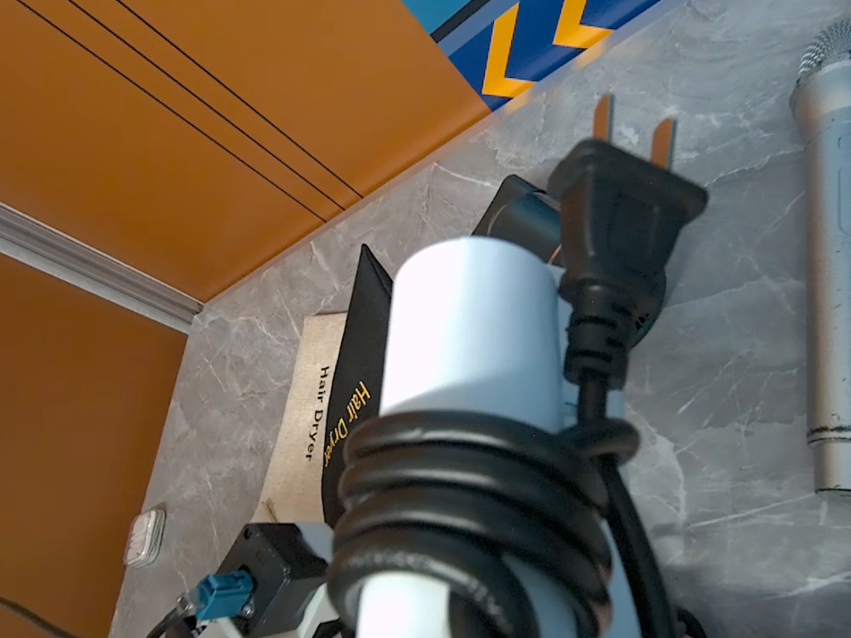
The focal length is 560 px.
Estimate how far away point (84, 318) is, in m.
0.808
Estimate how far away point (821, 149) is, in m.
0.284
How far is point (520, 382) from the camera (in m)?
0.083
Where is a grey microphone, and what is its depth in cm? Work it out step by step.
Position in the image: (843, 94)
Endpoints: (834, 493), (846, 20)
Size in the image = sqrt((846 - 834)^2 + (493 - 20)^2) = 473 px
True size: about 22.6 cm
Distance from the camera = focal length * true size / size in the image = 560 * 22.6 / 473 = 26.8 cm
